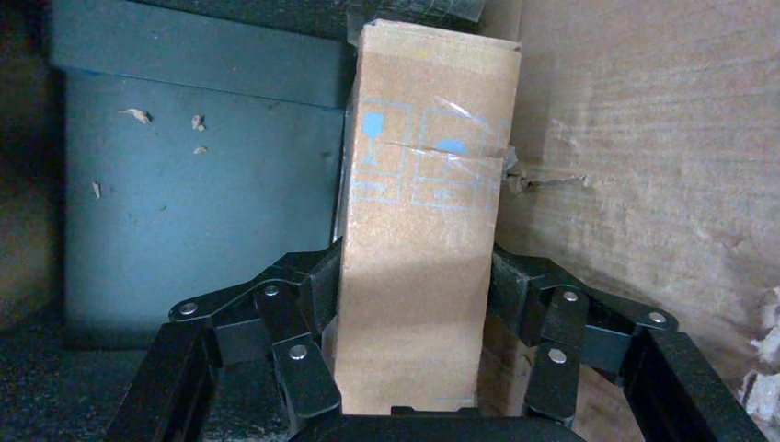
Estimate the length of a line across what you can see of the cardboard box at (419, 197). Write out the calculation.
Physical size ~ 13.0 cm
Edges: (391, 405), (442, 31)
Size in pixels = sqrt((442 - 391)**2 + (405 - 31)**2) = 377 px
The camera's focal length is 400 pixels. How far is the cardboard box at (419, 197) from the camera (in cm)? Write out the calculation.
Distance = focal length * physical size / size in pixels = 400 * 13.0 / 377 = 13.8 cm
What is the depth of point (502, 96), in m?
0.14
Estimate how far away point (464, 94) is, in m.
0.14
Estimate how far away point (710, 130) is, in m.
0.11
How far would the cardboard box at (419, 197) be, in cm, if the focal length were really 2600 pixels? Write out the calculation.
Distance = focal length * physical size / size in pixels = 2600 * 13.0 / 377 = 89.7 cm
